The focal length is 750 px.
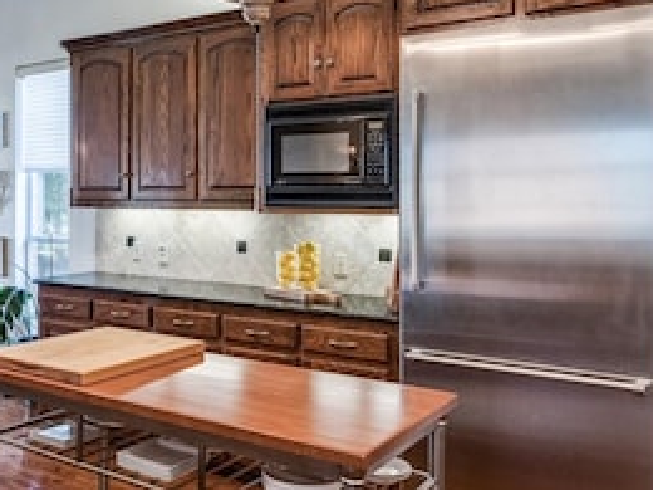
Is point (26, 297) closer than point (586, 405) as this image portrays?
No

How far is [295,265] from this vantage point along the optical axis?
411 cm

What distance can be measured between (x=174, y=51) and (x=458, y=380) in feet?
7.54

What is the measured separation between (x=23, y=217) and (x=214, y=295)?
7.02 feet

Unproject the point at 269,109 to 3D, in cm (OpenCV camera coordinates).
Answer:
(-31, -70, 384)

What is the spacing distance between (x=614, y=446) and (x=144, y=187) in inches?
104

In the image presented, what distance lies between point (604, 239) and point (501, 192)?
39cm

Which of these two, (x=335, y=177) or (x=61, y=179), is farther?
(x=61, y=179)

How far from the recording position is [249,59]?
3.94m

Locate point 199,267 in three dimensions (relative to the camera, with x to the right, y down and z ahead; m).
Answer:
(-0.81, 0.14, 4.64)

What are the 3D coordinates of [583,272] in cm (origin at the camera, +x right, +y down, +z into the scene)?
(90, 9, 307)

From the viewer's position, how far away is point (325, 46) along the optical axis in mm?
3675

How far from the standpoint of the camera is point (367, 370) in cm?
349

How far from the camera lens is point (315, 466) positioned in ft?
5.66

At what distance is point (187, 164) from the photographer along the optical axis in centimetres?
417

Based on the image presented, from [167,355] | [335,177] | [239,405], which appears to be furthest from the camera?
[335,177]

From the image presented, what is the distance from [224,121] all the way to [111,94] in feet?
2.89

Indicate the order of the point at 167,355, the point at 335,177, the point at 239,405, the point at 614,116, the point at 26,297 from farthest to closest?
the point at 26,297
the point at 335,177
the point at 614,116
the point at 167,355
the point at 239,405

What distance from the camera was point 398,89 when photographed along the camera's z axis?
11.5 ft

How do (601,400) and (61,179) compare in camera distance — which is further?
(61,179)

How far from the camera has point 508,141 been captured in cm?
315

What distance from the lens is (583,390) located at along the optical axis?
3.11 metres

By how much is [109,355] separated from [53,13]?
143 inches
